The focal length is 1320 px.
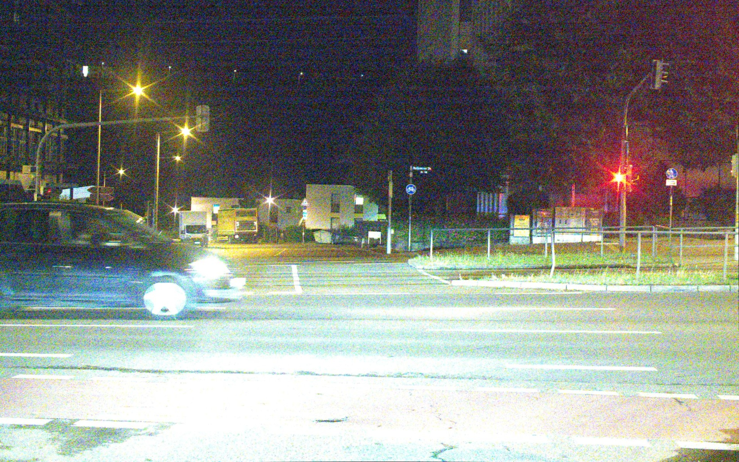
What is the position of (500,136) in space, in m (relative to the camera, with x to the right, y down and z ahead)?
(5.87, -3.93, 57.98)

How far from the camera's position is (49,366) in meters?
13.0

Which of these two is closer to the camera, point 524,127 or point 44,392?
point 44,392

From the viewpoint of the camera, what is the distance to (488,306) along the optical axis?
20746 mm

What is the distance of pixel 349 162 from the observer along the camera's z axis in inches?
3117

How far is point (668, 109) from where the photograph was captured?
6193 centimetres

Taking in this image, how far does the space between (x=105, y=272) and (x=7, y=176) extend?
2042 inches

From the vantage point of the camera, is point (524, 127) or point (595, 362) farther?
point (524, 127)

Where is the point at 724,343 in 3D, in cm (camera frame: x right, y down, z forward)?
(435, 141, 1603)

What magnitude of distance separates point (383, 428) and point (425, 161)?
4946 cm

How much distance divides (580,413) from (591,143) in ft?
137

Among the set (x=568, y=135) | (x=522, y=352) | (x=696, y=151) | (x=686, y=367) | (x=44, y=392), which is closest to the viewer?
(x=44, y=392)

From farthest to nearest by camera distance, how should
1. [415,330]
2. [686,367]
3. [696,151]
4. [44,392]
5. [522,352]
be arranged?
1. [696,151]
2. [415,330]
3. [522,352]
4. [686,367]
5. [44,392]

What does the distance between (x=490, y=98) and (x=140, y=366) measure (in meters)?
47.6

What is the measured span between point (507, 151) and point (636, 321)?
35443 millimetres

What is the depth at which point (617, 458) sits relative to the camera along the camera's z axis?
8.62m

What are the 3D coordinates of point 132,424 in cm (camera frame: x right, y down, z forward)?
(-170, 142, 955)

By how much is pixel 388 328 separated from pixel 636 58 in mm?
36508

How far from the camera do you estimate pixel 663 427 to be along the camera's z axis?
9.98m

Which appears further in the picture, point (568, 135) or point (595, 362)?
point (568, 135)

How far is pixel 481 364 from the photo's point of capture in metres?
13.8

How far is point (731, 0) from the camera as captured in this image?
174 feet

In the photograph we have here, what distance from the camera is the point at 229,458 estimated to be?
27.4 ft
